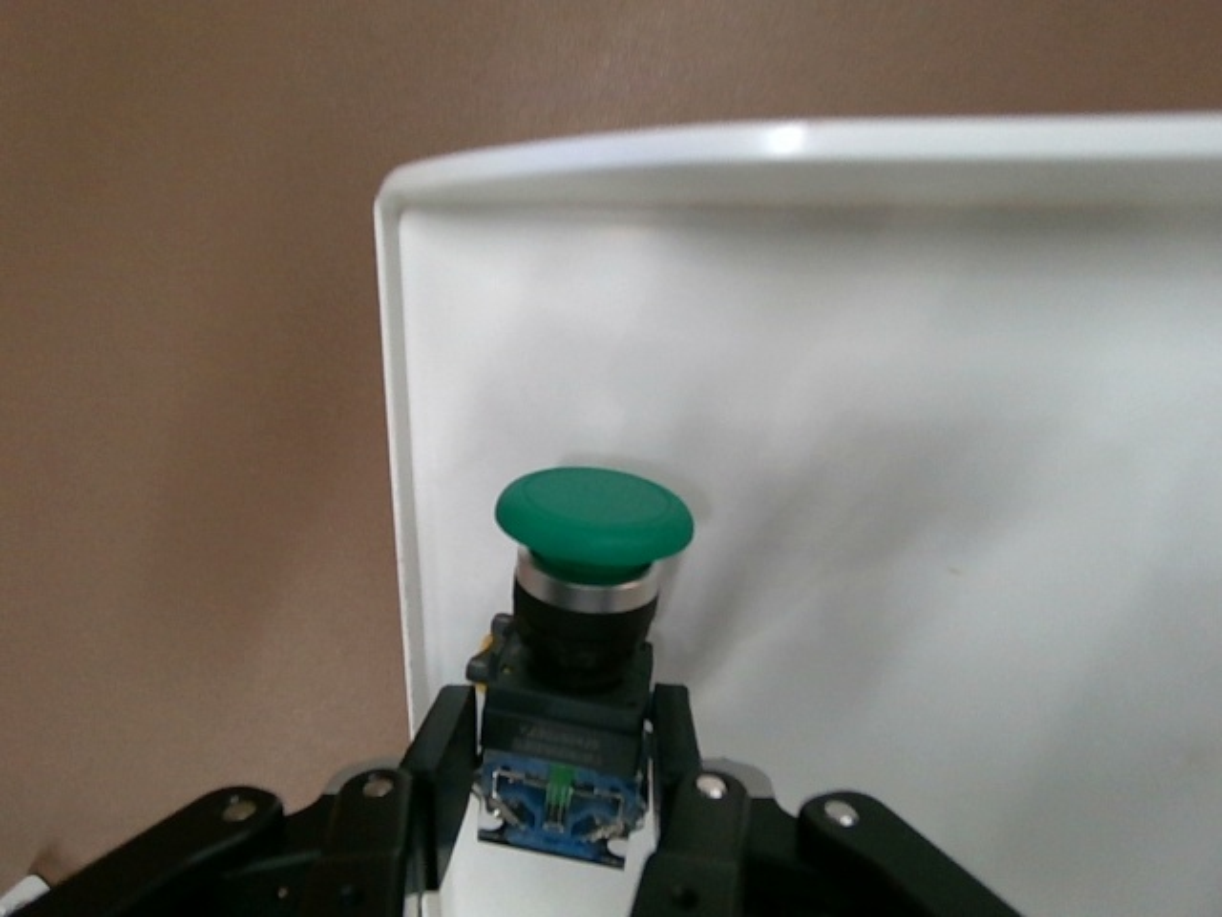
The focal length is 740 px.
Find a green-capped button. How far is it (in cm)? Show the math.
Location: (592, 524)
Edge pixels: (496, 516), (692, 534)
Apparent span = sqrt((692 - 496)^2 + (534 - 516)^2) = 197 px
True span: about 3.8 cm
Depth = focal length * true span / apparent span = 740 * 3.8 / 197 = 14.3 cm
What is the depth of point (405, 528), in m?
0.22
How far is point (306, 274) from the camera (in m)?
0.25
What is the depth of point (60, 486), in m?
0.28
